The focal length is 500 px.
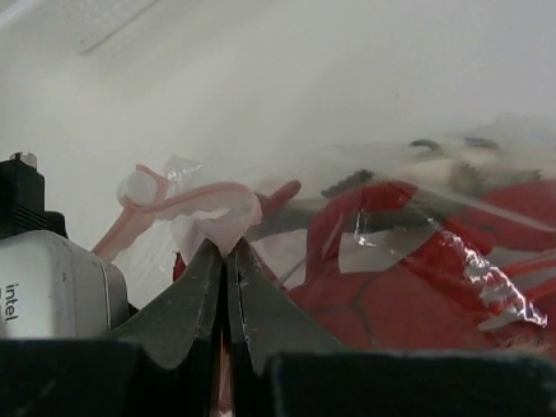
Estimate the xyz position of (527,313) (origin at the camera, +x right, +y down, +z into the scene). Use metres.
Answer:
(0.132, 0.055, 0.279)

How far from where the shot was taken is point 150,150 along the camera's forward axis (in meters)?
0.38

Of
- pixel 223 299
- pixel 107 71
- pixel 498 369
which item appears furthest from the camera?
pixel 107 71

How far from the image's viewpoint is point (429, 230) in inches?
11.91

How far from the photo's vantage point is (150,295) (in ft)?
1.15

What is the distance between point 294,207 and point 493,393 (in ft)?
1.01

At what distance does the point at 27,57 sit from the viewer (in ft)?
1.44

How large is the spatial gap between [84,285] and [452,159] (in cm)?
28.1

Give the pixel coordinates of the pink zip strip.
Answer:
(200, 204)

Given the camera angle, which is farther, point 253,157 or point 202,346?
point 253,157

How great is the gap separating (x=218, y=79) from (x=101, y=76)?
110 mm

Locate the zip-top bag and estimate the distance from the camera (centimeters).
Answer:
[442,239], 29.7 centimeters

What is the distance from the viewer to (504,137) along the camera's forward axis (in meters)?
0.32

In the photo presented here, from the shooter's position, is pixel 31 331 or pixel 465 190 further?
pixel 465 190

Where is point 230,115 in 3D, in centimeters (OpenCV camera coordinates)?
(-3.6, -7.1, 37.1)

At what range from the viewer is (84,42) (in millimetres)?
402

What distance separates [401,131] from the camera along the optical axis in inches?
13.24

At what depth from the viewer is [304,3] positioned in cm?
38.0

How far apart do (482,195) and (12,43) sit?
43.0cm
